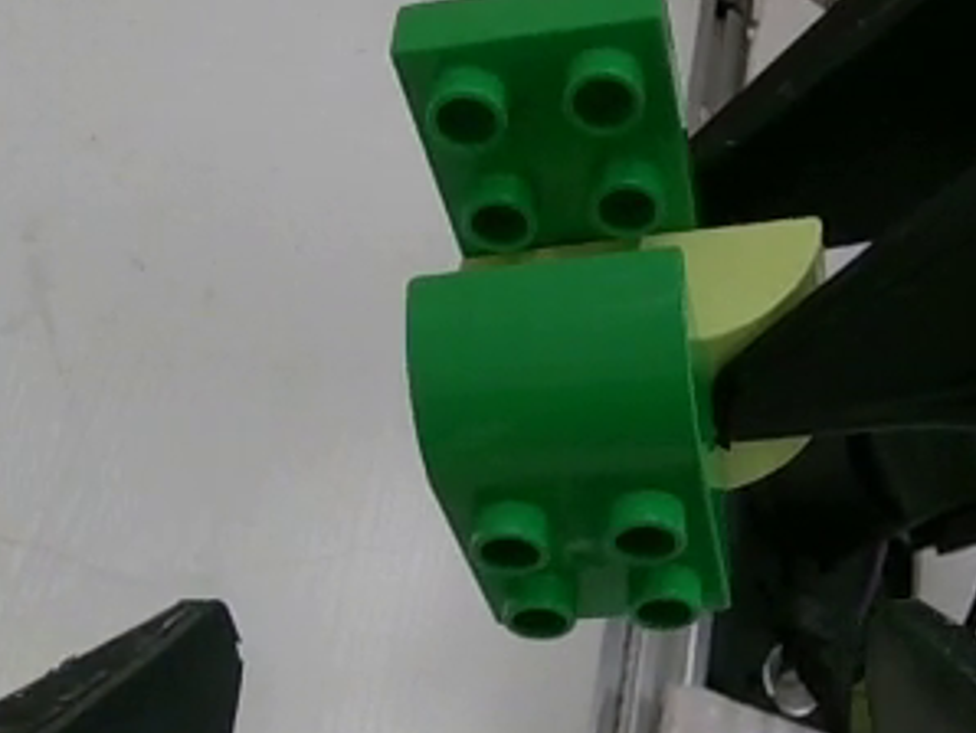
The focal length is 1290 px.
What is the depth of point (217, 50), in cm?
46.8
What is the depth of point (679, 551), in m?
0.148
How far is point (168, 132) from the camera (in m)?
0.446
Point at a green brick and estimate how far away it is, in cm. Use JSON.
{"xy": [542, 89], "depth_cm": 14.7}
